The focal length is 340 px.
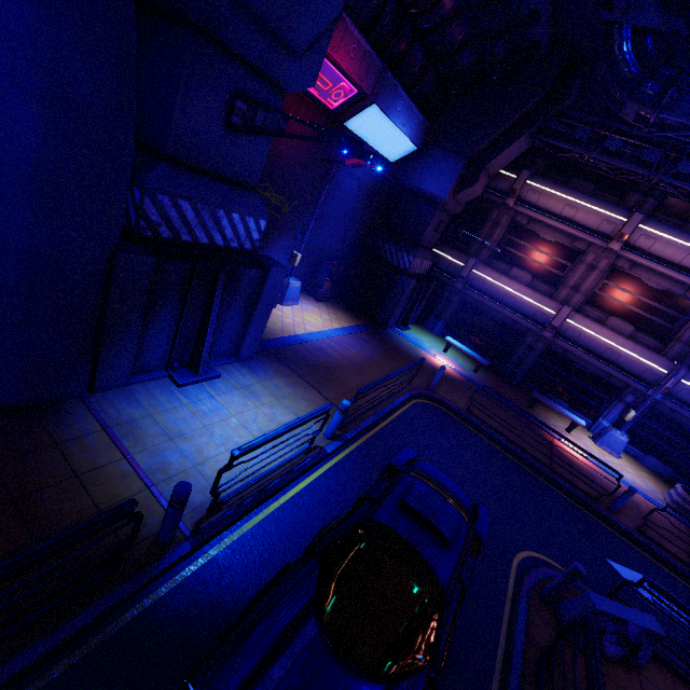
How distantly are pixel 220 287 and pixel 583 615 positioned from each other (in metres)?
9.12

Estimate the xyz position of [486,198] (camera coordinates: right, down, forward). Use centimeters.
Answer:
(760, -783, 1850)

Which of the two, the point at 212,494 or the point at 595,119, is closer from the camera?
the point at 212,494

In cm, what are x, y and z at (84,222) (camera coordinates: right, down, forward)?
(-356, -168, 472)

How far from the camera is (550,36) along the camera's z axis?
12.2m

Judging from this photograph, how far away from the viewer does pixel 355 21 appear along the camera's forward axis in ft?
32.8

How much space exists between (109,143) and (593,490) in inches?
619

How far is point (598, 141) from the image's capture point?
13.4 metres

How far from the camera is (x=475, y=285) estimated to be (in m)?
18.6

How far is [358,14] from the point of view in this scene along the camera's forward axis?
978 cm

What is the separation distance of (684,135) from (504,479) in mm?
10812

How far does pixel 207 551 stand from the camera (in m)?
5.08

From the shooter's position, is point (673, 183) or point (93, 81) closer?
point (93, 81)

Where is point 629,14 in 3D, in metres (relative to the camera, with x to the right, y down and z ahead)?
(6.99, -8.13, 8.49)

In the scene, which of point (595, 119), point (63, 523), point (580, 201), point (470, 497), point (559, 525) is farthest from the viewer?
point (580, 201)

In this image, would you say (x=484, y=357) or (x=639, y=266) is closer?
(x=639, y=266)

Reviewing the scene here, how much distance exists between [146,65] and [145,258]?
3301 mm

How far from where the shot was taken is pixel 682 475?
15.9m

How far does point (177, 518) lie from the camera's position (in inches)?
177

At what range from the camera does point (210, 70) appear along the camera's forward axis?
5.68 meters

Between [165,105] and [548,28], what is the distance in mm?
13392

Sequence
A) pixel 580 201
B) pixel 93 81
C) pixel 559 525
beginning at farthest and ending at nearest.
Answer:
pixel 580 201, pixel 559 525, pixel 93 81

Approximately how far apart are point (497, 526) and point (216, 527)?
21.9 feet
